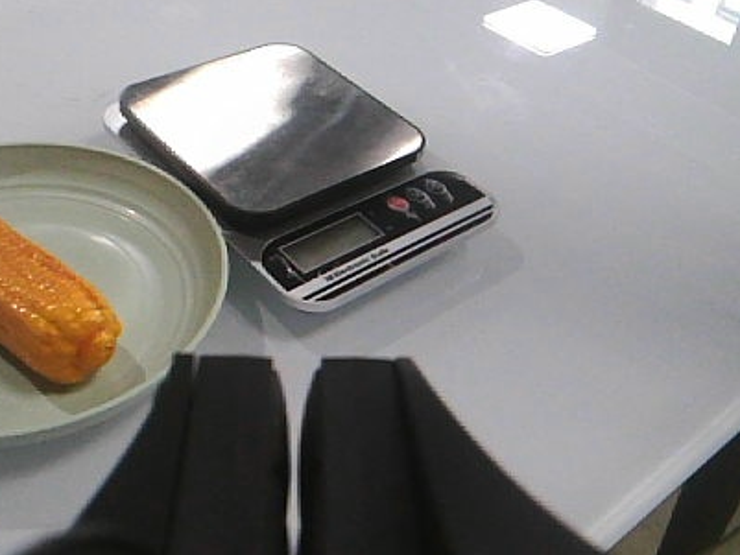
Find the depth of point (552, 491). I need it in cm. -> ~39.8 centimeters.
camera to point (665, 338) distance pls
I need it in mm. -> ~477 millimeters.
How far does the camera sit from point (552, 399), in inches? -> ~17.2 inches.
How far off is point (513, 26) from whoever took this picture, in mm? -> ~727 millimeters.
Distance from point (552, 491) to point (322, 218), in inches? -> ~6.8 inches.
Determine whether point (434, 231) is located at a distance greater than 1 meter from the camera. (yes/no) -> No.
